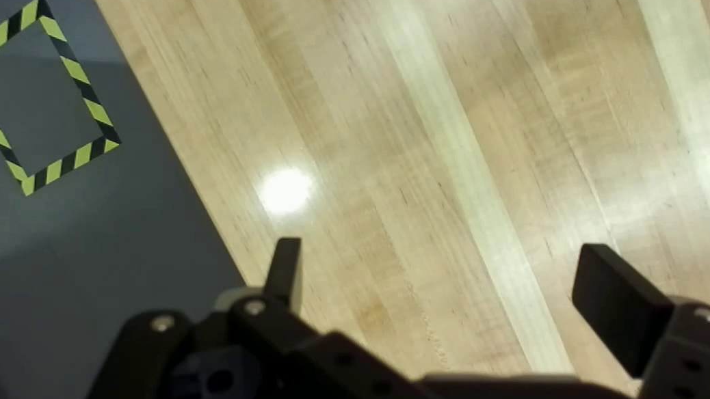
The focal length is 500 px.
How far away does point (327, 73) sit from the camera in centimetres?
33.3

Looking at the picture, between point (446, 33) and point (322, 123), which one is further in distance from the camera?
point (322, 123)

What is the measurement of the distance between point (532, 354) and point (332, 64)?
0.797 ft

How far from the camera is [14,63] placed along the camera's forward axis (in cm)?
160.8

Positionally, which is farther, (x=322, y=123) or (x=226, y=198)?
(x=226, y=198)

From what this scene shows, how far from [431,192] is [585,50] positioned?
12.4cm

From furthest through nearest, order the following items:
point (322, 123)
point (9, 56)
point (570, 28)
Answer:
point (9, 56), point (322, 123), point (570, 28)

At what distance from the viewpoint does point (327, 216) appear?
0.363 metres

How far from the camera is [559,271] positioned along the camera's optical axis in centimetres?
33.0

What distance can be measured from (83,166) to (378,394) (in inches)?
71.46

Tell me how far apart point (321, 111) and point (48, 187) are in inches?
68.07

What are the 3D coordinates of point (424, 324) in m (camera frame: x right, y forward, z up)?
(0.051, 0.367, -0.092)

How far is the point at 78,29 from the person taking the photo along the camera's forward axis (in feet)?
4.921

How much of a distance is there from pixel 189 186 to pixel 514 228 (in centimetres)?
136.7

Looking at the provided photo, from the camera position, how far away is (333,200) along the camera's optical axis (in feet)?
1.175

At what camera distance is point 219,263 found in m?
1.608

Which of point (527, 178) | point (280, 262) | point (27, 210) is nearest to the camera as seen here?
point (280, 262)

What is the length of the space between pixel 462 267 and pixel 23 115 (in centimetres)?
179.1

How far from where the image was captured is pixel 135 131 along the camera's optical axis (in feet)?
5.080

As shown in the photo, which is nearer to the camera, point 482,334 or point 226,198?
point 482,334

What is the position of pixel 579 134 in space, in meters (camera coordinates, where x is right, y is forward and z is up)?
(0.134, 0.303, 0.039)

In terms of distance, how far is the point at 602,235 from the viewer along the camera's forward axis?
1.036ft

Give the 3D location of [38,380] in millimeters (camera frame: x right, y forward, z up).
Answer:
(-1299, 2042, -747)
